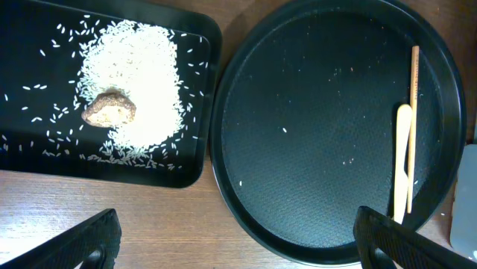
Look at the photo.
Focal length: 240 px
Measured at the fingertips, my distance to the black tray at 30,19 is 13 in.
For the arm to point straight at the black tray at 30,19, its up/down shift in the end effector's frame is 3 in up.
